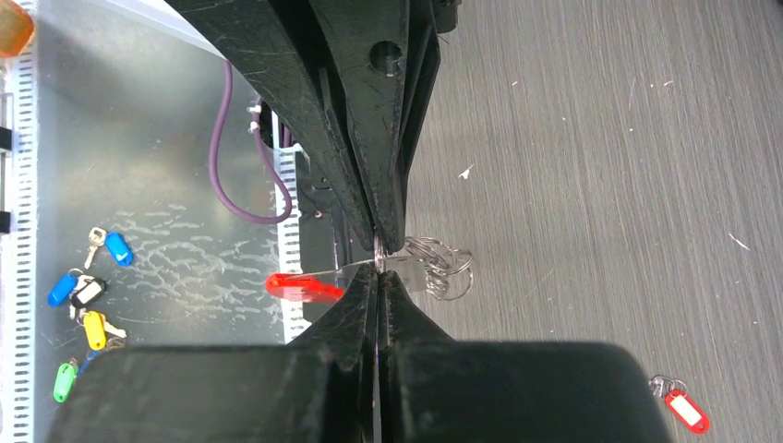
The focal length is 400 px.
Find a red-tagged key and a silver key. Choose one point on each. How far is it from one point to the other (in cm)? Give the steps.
Red-tagged key: pixel (678, 401), depth ≈ 40.5 cm
Silver key: pixel (96, 237), depth ≈ 50.9 cm
Offset in the image plane ≈ 69.3 cm
Depth offset = 50.9 - 40.5 = 10.4 cm
Distance = √(offset in the image plane² + depth offset²) = √(69.3² + 10.4²) = 70.1 cm
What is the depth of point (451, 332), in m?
0.445
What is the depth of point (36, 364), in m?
0.504
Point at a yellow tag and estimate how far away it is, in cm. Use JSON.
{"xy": [93, 318], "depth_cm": 49.2}
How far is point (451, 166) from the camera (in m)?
0.464
